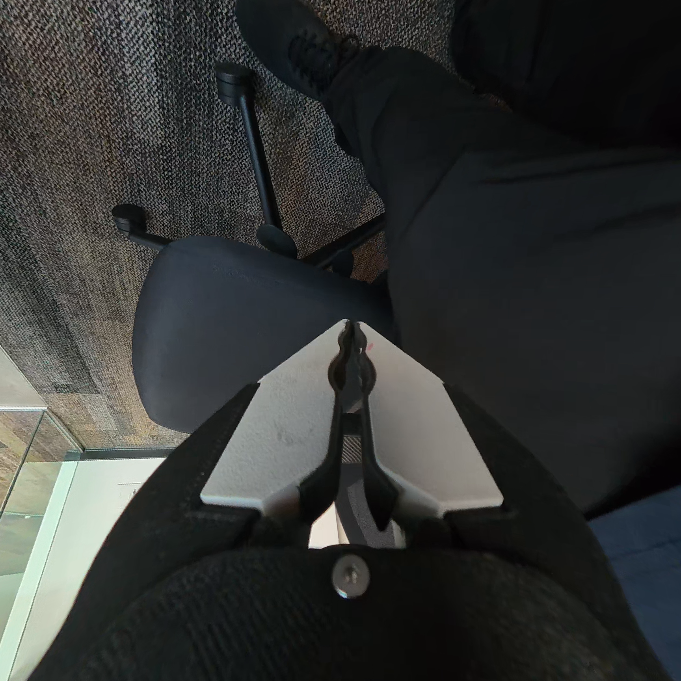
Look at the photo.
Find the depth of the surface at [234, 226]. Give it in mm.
851 millimetres.
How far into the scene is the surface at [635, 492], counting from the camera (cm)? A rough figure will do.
14 centimetres.
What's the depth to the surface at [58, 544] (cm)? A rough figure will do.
160 centimetres.
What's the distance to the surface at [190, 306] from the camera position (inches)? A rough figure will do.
17 inches.
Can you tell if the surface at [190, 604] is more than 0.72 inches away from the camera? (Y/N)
Y.
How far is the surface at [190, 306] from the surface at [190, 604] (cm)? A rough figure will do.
42 centimetres.
